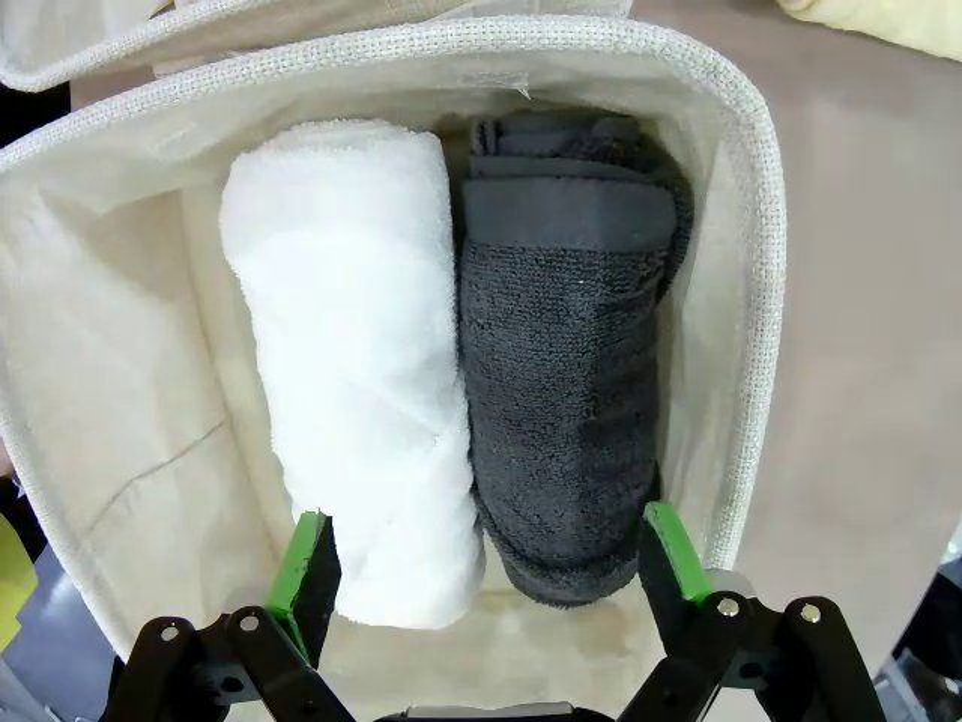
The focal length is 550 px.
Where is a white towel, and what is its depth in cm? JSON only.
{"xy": [335, 211], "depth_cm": 15.2}
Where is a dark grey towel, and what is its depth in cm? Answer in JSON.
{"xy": [562, 450], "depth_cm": 17.1}
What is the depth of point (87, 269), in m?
0.161
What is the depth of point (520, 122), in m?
0.147
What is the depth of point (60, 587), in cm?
142.0
